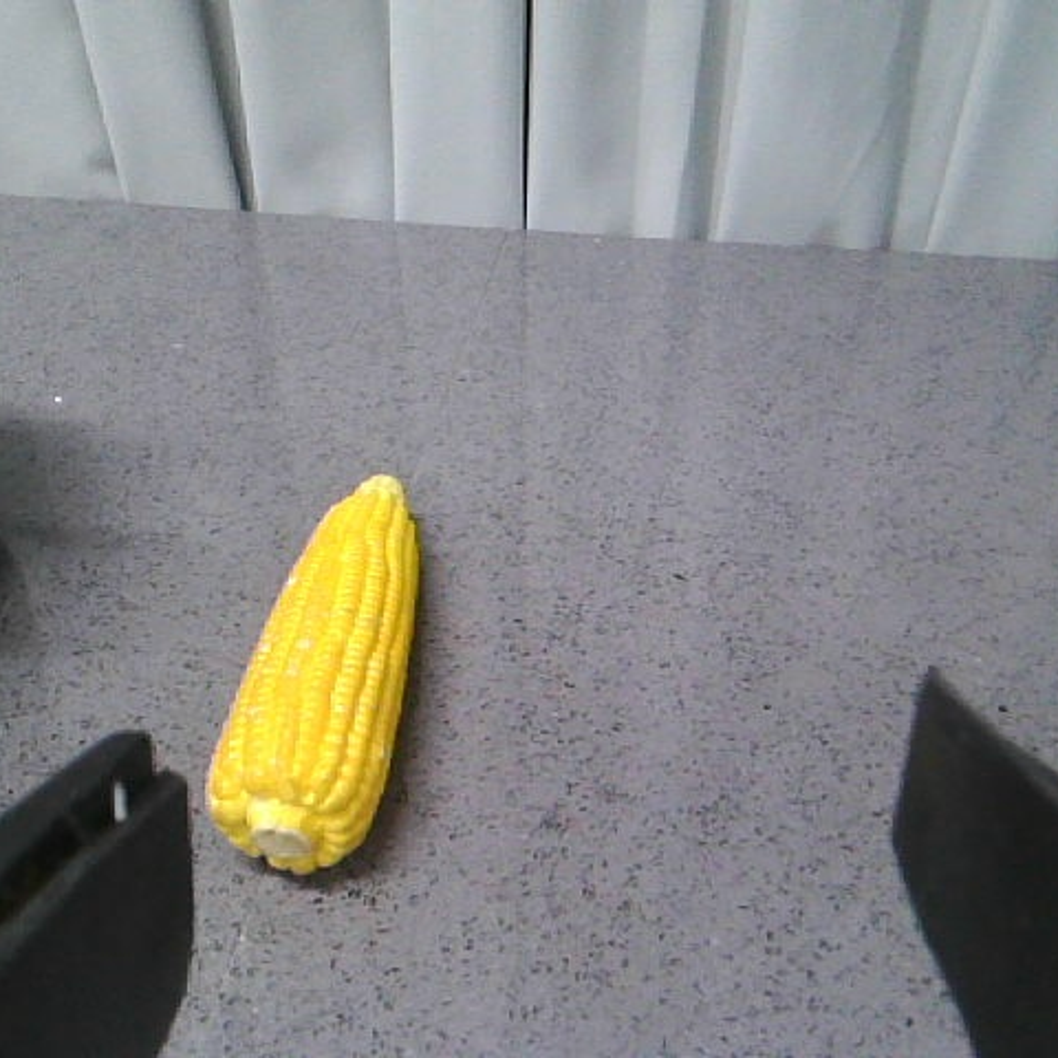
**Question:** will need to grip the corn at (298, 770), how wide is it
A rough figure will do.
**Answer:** Roughly 5 cm

